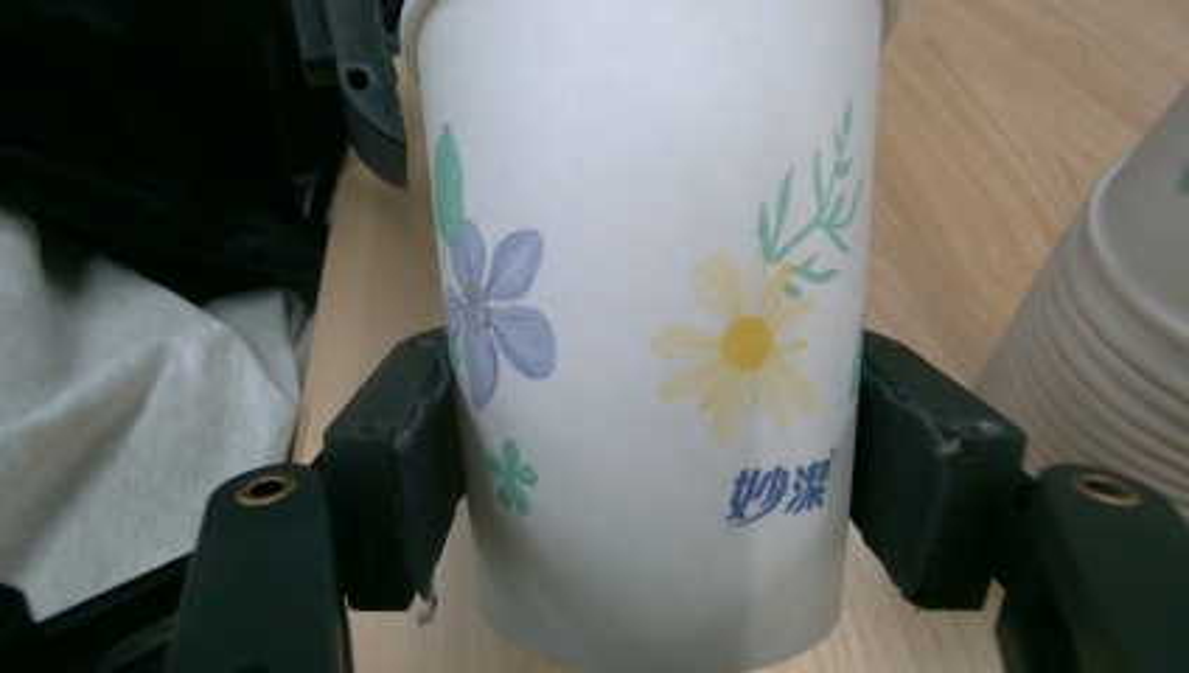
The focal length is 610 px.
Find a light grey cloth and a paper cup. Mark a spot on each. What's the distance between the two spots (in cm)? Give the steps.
Light grey cloth: at (150, 385), depth ≈ 22.7 cm
Paper cup: at (649, 130), depth ≈ 6.2 cm
Difference in the image plane ≈ 17.7 cm
Depth difference = 22.7 − 6.2 = 16.5 cm
Straight-line distance = √(difference in the image plane² + depth difference²) = √(17.7² + 16.5²) = 24.2 cm
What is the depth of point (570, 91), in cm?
6.3
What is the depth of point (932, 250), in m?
0.252
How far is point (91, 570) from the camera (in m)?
0.190
